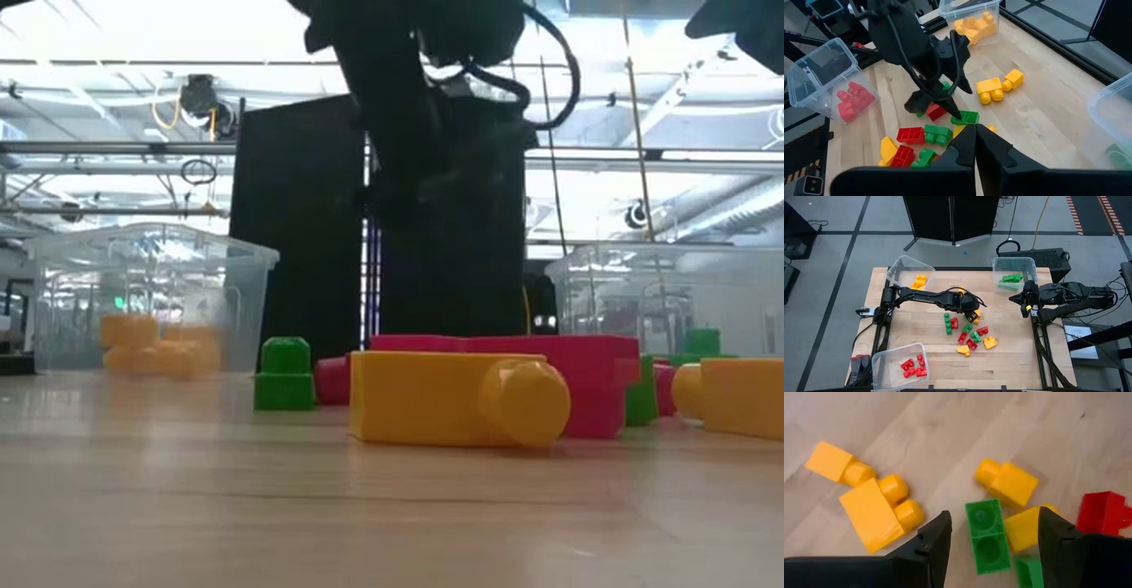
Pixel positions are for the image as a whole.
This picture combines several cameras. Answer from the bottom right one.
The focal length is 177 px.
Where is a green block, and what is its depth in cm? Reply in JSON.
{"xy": [987, 534], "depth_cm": 15.7}
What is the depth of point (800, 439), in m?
0.20
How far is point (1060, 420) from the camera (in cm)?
21.2
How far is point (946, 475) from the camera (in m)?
0.20
